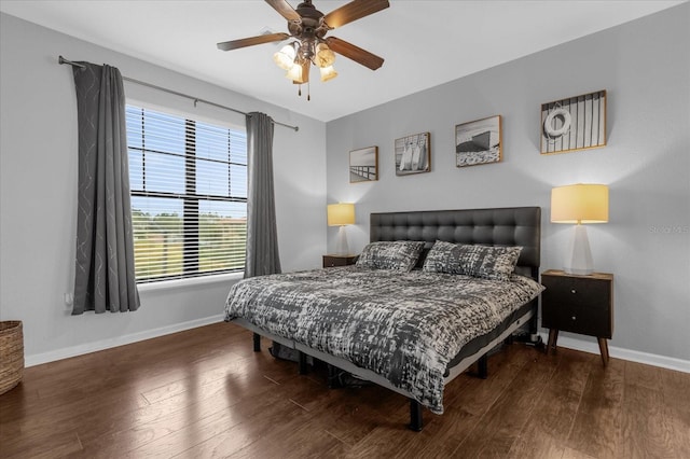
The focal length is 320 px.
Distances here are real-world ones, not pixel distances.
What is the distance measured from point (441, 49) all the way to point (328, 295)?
245 centimetres

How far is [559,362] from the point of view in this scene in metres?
2.54

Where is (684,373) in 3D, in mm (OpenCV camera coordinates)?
(2447, 1039, 2336)

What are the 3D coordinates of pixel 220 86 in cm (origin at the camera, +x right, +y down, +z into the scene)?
(-145, -166, 377)

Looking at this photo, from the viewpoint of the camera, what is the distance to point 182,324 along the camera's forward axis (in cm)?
347

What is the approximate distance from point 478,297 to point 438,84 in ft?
8.78

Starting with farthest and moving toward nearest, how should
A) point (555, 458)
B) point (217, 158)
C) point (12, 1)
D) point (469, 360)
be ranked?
point (217, 158) > point (12, 1) > point (469, 360) > point (555, 458)

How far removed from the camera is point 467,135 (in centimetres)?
347

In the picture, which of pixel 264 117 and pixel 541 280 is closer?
pixel 541 280

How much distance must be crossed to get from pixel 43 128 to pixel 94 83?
554mm

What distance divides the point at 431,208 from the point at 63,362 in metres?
3.77

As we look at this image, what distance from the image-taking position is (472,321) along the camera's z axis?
183cm

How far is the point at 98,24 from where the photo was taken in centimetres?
262

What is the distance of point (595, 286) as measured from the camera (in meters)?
2.45

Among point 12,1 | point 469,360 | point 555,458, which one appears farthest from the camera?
point 12,1

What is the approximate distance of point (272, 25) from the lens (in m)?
2.61

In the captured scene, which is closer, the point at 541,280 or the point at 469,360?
the point at 469,360

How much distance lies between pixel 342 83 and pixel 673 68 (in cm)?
282

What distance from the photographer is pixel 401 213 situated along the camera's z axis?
4008 millimetres

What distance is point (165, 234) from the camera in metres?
3.40

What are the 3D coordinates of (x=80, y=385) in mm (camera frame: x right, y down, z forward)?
(-1845, 1086, 2256)

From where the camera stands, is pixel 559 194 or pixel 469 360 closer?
pixel 469 360

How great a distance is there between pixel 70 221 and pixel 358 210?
3.13 meters
